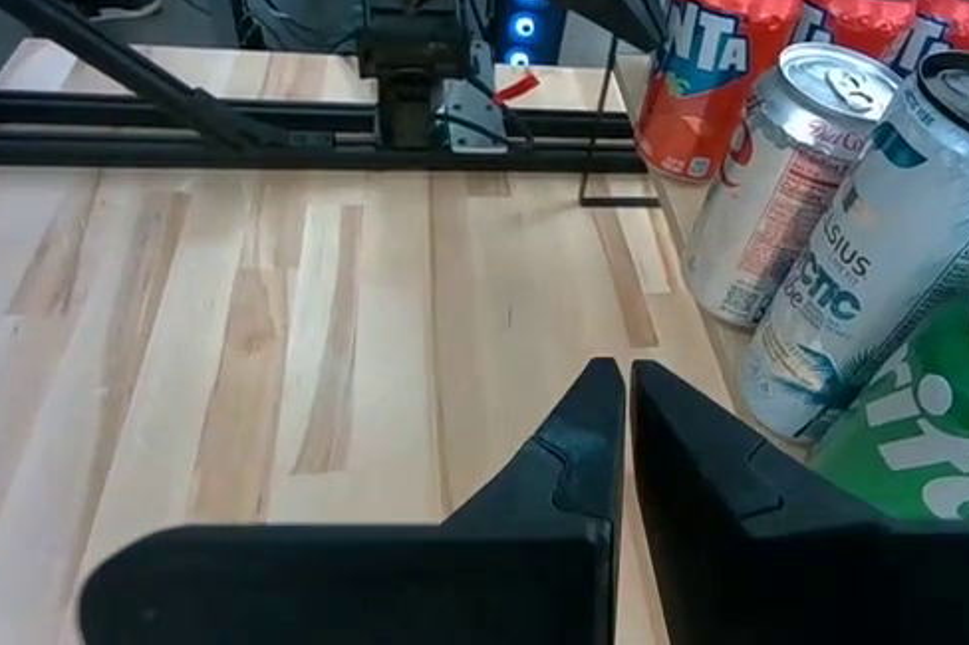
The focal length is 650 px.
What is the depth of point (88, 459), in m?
0.364
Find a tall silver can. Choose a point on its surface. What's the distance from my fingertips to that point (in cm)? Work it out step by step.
Where the fingertips would meet: at (639, 390), depth ≈ 10.9 cm
Tall silver can: at (823, 96), depth ≈ 23.7 cm
Ahead = object depth - fingertip depth = 23.7 - 10.9 = 12.8 cm
Right of the fingertips ≈ 8.1 cm
Down from the fingertips ≈ -8.7 cm
Distance = √(ahead² + right² + down²) = √(12.8² + 8.1² + (-8.7)²) = 17.5 cm
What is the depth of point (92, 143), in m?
0.510
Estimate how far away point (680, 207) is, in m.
0.371
